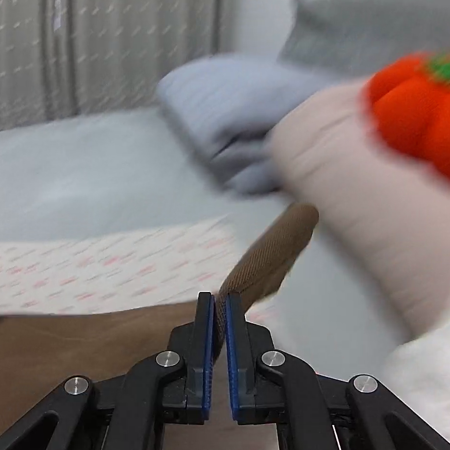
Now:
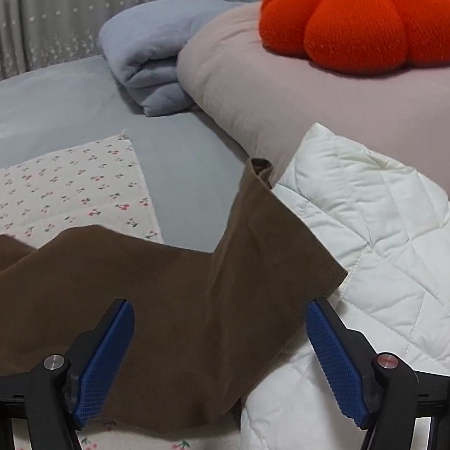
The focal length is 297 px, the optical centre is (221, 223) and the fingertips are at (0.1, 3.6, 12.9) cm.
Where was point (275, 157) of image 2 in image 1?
[405, 276]
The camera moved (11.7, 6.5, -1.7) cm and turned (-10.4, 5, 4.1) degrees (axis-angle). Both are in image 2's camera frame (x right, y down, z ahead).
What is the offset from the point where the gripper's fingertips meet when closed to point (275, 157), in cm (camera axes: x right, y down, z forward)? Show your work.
In image 1: (405, 276)
Lens distortion: too large to triangulate
Estimated depth: about 33.7 cm
Right of the camera: about 6.3 cm
Down from the camera: about -7.7 cm
From the fingertips = (right, down, depth) - fingertips = (6.3, -7.7, 33.7) - (0.1, 3.6, 12.9) = (6.2, -11.3, 20.8) cm
Would closing now pinch that exact spot? no
